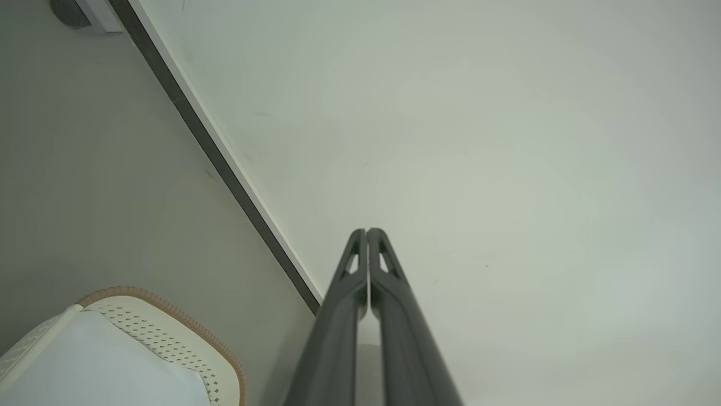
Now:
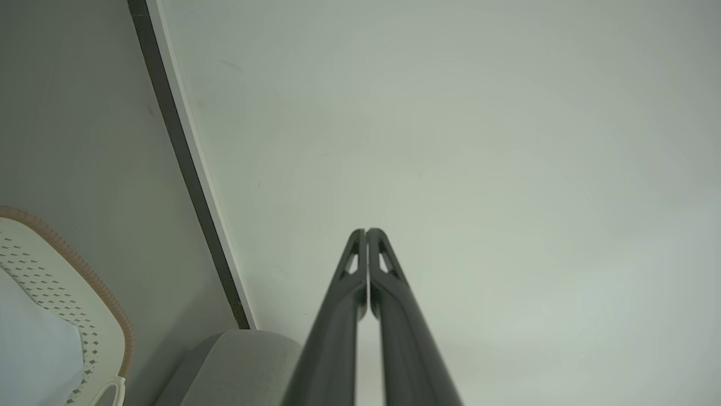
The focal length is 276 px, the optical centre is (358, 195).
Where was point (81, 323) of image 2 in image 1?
[200, 369]
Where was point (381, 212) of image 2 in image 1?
[438, 203]
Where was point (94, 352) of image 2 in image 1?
[216, 391]
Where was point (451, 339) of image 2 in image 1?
[559, 316]
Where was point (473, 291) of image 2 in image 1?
[567, 259]
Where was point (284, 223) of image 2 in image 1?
[349, 239]
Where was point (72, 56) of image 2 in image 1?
[137, 151]
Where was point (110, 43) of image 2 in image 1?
[162, 131]
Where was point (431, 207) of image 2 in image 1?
[489, 182]
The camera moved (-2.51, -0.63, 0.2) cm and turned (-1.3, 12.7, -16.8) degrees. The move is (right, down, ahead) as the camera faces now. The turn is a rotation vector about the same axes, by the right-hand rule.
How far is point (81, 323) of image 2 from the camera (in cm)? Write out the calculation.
In image 1: (200, 369)
Lens distortion: too large to triangulate
Estimated depth ≈ 35.5 cm
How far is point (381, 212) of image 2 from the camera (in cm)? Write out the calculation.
In image 1: (438, 203)
Lens distortion: small
With the camera's turn undone = (438, 203) rotated by (1.3, -12.7, 16.8) degrees = (371, 210)
Shift in x = 371 - 381 = -10 px
Pixels from centre = 371 - 358 = 13 px
Depth = (focal length * move right - pixels from centre * move ahead) / shift = (276 * (-2.51) - 13 * 0.2) / (-10) = (-692.76 - 2.6) / (-10) = -695.36 / (-10) = 69.5 cm
